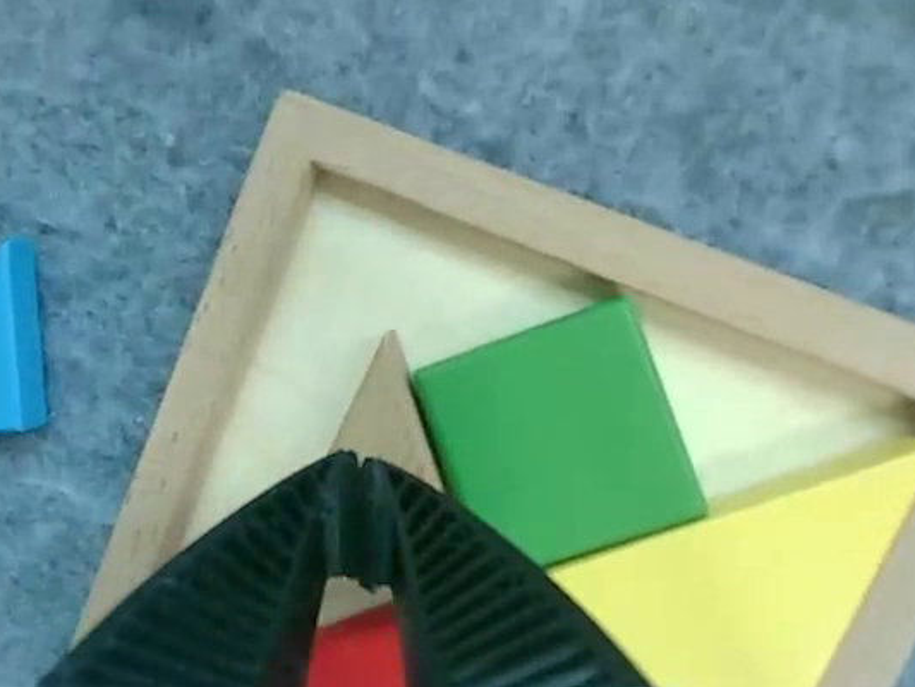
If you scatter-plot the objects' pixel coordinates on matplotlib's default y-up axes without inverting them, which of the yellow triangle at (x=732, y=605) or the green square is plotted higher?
The yellow triangle

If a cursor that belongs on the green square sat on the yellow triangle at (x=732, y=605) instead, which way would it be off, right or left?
Right

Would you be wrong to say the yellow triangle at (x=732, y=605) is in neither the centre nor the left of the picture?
No

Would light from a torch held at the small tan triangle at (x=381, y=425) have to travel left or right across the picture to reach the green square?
Right

